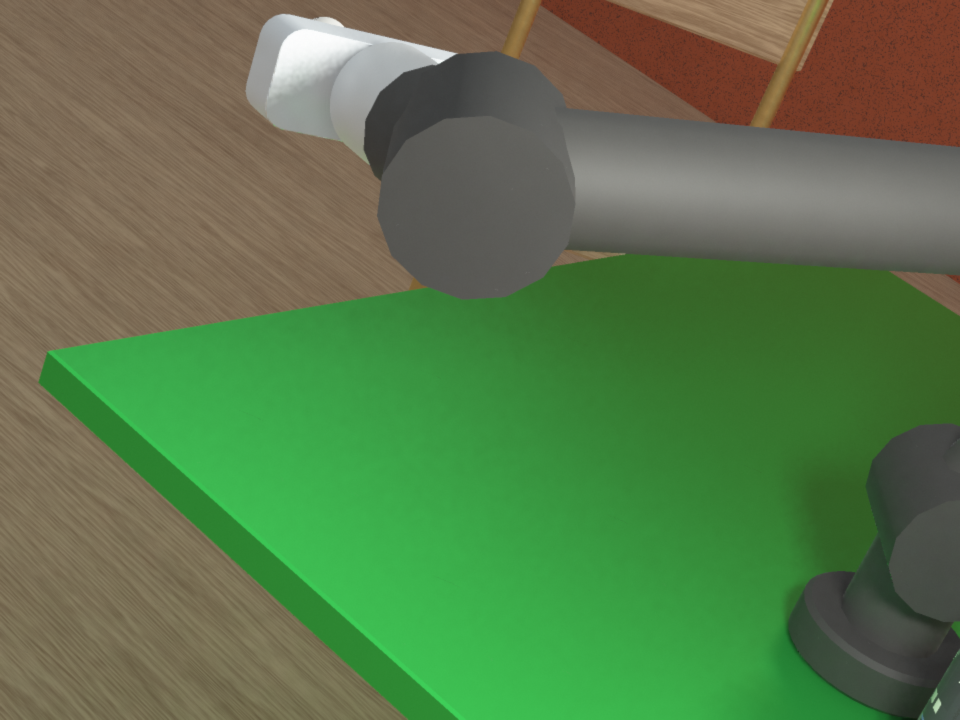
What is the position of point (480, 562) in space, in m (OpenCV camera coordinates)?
(0.000, 0.138, 1.261)

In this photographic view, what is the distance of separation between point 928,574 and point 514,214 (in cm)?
48.5

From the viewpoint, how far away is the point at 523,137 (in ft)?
2.91

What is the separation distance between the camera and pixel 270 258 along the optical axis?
10.089ft

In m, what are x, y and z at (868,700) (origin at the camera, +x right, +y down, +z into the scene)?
(0.266, 0.233, 1.272)

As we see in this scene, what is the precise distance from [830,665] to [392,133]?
544 millimetres

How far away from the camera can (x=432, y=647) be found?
115.5cm

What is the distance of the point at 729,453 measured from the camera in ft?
5.07

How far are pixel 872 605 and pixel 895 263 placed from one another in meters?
0.33

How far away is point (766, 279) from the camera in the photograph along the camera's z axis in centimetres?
193.5

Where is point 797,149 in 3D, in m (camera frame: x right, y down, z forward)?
(0.170, -0.113, 0.995)

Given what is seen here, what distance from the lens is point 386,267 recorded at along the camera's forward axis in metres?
3.21

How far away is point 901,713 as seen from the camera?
1.27 metres

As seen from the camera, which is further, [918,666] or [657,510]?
[657,510]

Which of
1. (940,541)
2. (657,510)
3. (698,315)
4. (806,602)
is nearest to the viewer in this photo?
(940,541)

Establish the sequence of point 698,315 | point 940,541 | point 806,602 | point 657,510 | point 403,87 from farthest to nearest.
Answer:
point 698,315
point 657,510
point 806,602
point 940,541
point 403,87

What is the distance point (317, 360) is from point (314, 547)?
25.4cm

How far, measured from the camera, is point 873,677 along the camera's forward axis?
126.5 centimetres

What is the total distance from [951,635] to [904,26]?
3184 mm

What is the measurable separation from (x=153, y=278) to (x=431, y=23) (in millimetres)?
1854

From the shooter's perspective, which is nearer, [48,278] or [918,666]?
[918,666]

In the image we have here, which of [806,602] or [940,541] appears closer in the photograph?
[940,541]

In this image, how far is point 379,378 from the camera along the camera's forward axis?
4.717 ft
